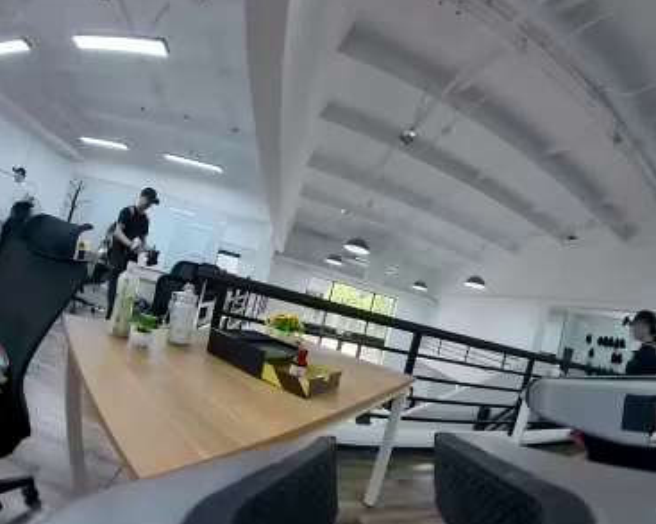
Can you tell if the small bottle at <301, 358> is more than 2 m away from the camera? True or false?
False
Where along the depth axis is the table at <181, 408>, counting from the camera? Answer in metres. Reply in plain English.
Around 0.44 m.
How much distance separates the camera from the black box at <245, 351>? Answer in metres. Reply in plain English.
Around 0.75 m.
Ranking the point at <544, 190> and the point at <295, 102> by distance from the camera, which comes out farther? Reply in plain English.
The point at <544, 190> sits farther back.
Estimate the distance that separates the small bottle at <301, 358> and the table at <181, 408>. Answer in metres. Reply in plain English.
0.35 m or so.
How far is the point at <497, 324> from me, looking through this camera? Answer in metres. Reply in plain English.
Roughly 5.08 m.
